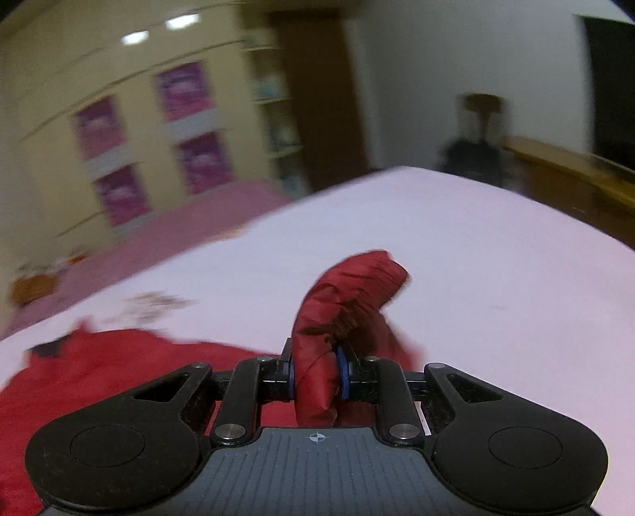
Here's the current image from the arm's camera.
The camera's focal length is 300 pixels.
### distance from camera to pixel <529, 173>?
1.17 m

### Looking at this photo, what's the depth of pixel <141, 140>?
1.85 m

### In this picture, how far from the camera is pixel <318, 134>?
2.77 m

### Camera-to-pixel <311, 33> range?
2.19 m

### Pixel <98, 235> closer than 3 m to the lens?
yes

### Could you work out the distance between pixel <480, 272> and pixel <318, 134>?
2.83 m

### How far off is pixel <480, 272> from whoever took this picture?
0.34 m

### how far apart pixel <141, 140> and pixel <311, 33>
1.88 m

